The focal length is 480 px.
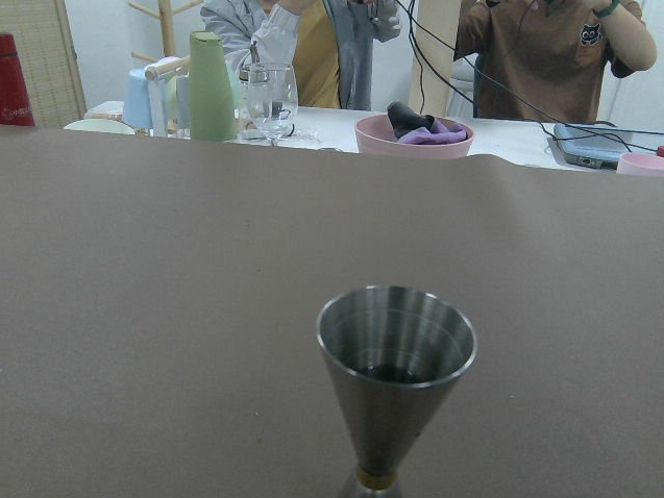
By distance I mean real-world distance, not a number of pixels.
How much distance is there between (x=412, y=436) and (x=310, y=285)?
9.15 inches

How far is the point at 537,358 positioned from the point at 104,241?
35.7 centimetres

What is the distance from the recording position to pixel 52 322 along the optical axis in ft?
1.065

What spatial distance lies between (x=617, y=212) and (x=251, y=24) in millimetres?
1191

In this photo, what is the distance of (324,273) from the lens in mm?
389

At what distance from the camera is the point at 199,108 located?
0.722 m

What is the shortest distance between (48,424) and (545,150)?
1042mm

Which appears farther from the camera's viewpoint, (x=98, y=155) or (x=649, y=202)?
(x=98, y=155)

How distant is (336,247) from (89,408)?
231 millimetres

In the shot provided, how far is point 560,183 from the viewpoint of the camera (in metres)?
0.579

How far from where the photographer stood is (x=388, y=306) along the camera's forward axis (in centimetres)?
16.4

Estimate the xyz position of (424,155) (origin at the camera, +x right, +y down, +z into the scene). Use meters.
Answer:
(0.138, -0.139, 0.724)

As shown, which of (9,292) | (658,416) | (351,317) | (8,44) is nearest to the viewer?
(351,317)

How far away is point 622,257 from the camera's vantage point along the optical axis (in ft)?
1.396

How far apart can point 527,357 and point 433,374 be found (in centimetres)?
17.8

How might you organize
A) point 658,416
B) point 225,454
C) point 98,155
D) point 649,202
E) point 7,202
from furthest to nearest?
point 98,155, point 649,202, point 7,202, point 658,416, point 225,454

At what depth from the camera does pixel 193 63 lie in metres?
0.693

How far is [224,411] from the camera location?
26.3cm

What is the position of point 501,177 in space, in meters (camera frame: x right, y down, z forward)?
(0.208, -0.087, 0.593)

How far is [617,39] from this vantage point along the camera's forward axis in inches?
48.65

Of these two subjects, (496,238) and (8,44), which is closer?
(496,238)

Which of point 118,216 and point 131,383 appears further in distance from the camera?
point 118,216

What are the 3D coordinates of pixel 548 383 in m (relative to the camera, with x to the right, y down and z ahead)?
(0.130, 0.081, 0.289)
